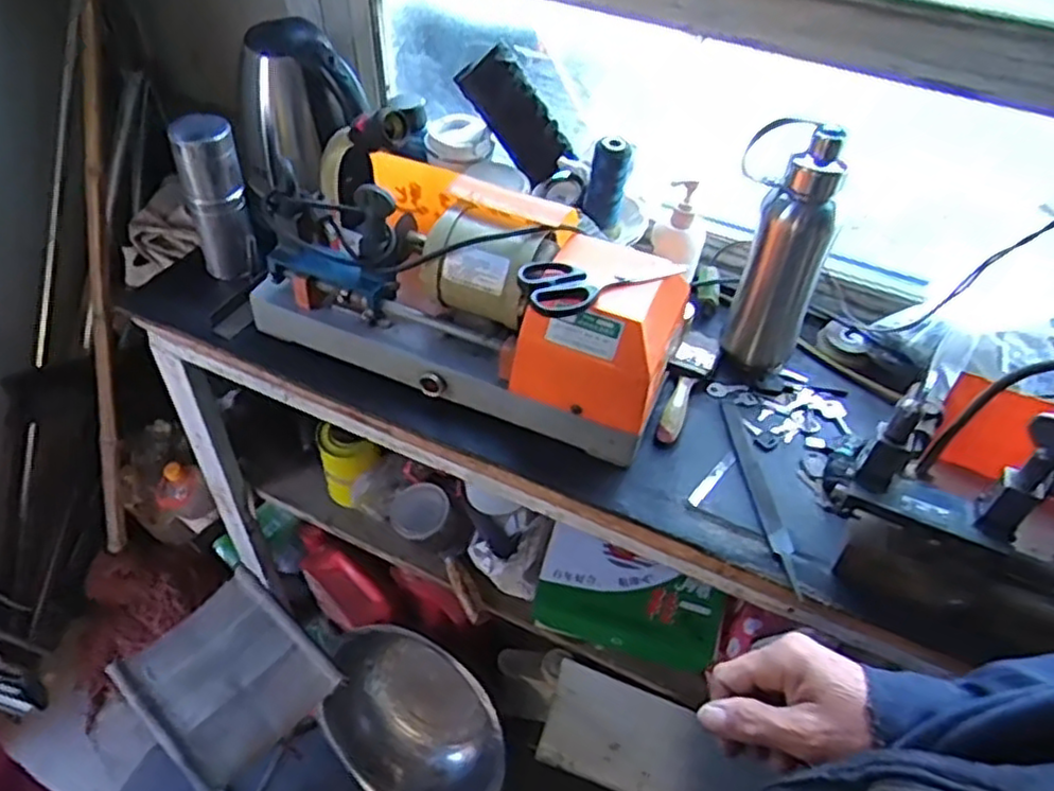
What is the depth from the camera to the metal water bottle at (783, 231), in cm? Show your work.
Edges: (794, 117), (762, 376)
True span across the line of sight ≈ 26.6 cm
Span in the image = sqrt((794 - 762)^2 + (376 - 117)^2) = 261 px
Focal length ≈ 740 px
Distance = focal length * true span / span in the image = 740 * 26.6 / 261 = 75.4 cm
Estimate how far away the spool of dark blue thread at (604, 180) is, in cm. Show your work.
Edges: (620, 137), (598, 228)
True span across the line of sight ≈ 10.8 cm
Span in the image = sqrt((620 - 598)^2 + (228 - 137)^2) = 94 px
Distance = focal length * true span / span in the image = 740 * 10.8 / 94 = 85.0 cm
